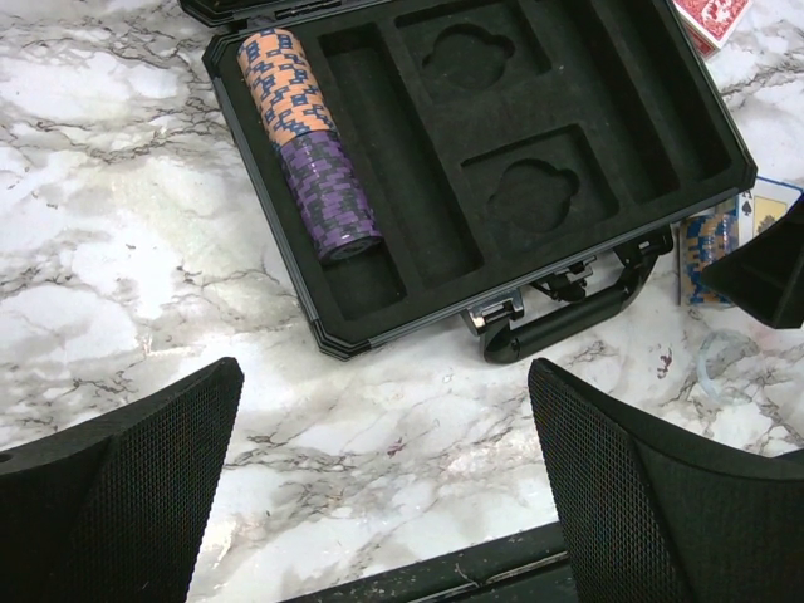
[request] What is the remaining forward travel for the fingers to reach the case at (525,137) in centimeters? No need to be exact. Answer in a sentence.
[reply] Along the tool axis, the case at (525,137) sits beyond the tool tip by 21 centimeters.
[request] What lateral offset separates the case at (525,137) from the gripper's fingertips in centimeters? No need to be exact. Answer in a sentence.
[reply] The off-center distance of the case at (525,137) from the gripper centerline is 8 centimeters to the right.
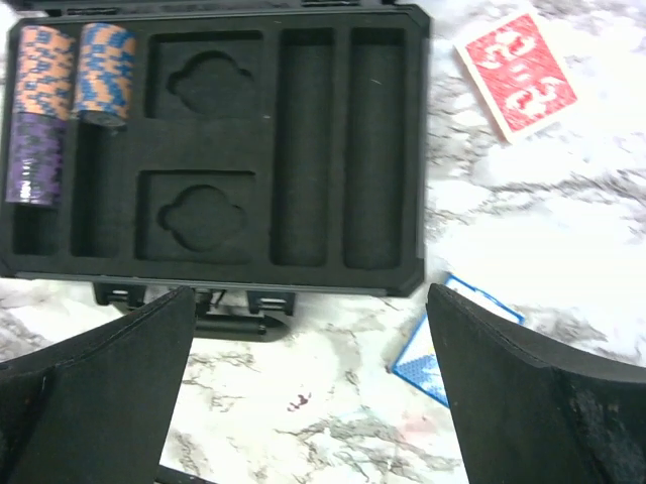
[request] What is the remaining forward travel for the fingers to reach the case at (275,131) in centimeters? No need to be exact. Answer in a sentence.
[reply] Along the tool axis, the case sits beyond the tool tip by 17 centimeters.
[request] What lateral offset separates the case from the gripper's fingertips in centimeters? No need to be exact. Answer in a sentence.
[reply] The off-center distance of the case from the gripper centerline is 3 centimeters to the left.
